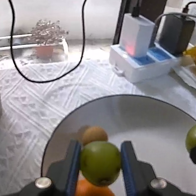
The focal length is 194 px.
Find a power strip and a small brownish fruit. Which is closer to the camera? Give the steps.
Power strip: pixel (142, 59), depth ≈ 28.1 cm
Small brownish fruit: pixel (96, 135), depth ≈ 17.0 cm
Comparison: 17.0 < 28.1
Closer: small brownish fruit
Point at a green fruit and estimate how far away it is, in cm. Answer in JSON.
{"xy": [100, 163], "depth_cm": 10.4}
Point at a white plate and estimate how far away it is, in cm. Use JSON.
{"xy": [164, 122], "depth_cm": 20.9}
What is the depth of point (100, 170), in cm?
10.3
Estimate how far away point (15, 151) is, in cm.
17.3
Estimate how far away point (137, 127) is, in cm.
20.8
